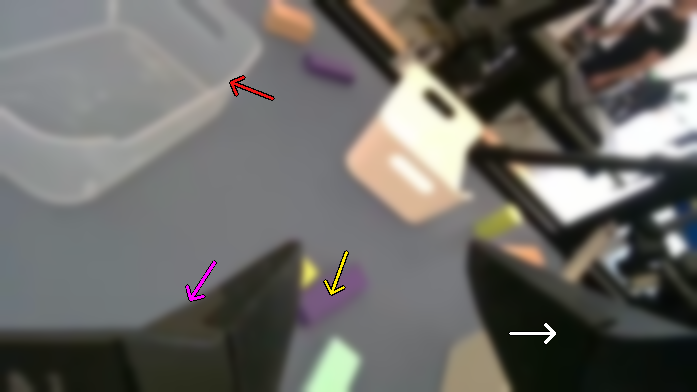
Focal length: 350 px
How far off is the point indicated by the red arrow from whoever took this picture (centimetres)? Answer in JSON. {"estimate_cm": 29.1}
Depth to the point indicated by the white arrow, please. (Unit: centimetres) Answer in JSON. {"estimate_cm": 6.6}
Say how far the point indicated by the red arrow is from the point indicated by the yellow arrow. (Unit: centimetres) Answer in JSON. {"estimate_cm": 19.6}
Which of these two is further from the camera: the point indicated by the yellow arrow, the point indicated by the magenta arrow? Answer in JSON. {"estimate": "point indicated by the yellow arrow"}
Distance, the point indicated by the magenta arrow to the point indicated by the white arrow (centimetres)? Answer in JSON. {"estimate_cm": 24.0}
